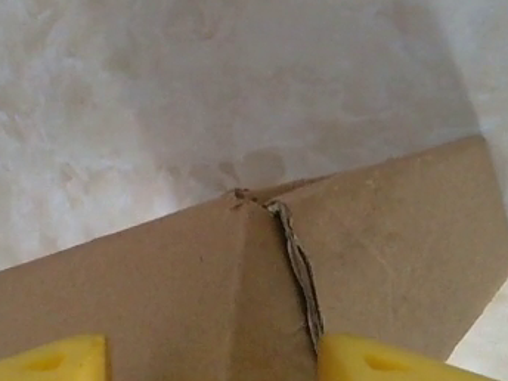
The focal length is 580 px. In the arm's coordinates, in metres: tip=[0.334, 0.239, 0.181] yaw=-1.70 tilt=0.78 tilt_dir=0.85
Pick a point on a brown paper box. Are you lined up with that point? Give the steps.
Brown paper box: pixel (213, 297)
Spot straight below the gripper: (215, 361)
Gap right in the image ≈ -0.004 m
Gap up in the image ≈ 0.009 m
Image right, in the arm's axes = (cos(yaw), sin(yaw)) = (cos(-1.70), sin(-1.70)) = (-0.129, -0.992)
Image up, in the arm's axes = (-sin(yaw), cos(yaw)) = (0.992, -0.129)
Move = gap right × image right + gap up × image up = -0.004 × (-0.129, -0.992) + 0.009 × (0.992, -0.129) = (0.009, 0.003) m
Target = tip + move = (0.334, 0.239) + (0.009, 0.003) = (0.343, 0.242) m
Length of the move = √(0.009² + 0.003²) = 0.009 m
Lined up (within 0.02 m)? 0.009 < 0.02, so yes
